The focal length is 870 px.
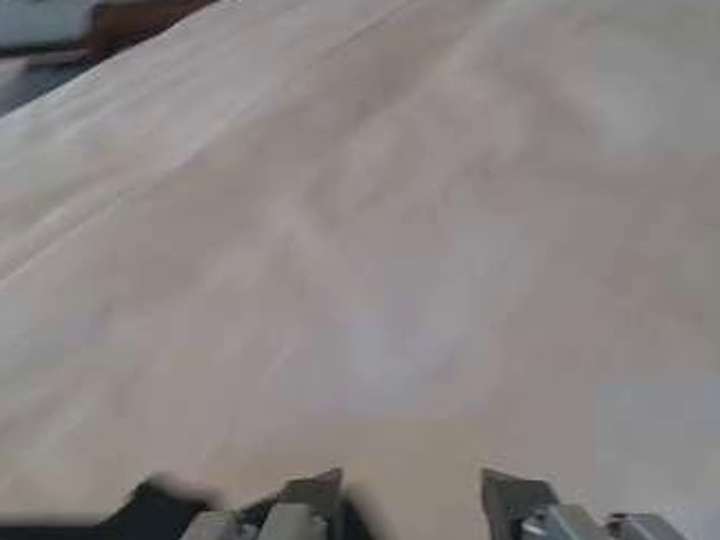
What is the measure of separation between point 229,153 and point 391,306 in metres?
0.247

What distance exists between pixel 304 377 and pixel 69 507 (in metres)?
0.103

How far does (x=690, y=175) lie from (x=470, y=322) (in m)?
0.160

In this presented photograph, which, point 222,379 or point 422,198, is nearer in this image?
point 222,379

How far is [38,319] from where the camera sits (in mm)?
429

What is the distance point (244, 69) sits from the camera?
79.8 cm

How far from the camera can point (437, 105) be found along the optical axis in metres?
0.621

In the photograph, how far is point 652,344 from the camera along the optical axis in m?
0.332

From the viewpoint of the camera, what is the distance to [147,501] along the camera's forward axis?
300 millimetres

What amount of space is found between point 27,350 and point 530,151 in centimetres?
29.5

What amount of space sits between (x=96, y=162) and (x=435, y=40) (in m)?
0.317

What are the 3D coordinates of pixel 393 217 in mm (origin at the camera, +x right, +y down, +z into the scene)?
(18, -27, 462)

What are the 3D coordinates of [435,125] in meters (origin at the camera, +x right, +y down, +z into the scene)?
(0.050, -0.096, 0.582)

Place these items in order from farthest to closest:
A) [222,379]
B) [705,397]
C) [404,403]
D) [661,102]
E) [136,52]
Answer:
[136,52]
[661,102]
[222,379]
[404,403]
[705,397]

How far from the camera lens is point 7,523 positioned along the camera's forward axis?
1.032 ft

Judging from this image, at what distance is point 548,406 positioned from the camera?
12.40 inches

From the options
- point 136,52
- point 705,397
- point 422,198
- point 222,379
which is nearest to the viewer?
point 705,397

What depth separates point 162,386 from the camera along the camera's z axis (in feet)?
1.222

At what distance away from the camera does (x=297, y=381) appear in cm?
35.7

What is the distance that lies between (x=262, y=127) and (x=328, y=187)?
0.133 meters

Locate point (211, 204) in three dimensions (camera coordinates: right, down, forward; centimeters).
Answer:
(-8.8, -3.8, 51.9)

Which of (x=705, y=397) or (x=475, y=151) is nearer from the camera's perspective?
(x=705, y=397)

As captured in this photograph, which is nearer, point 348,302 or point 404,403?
point 404,403
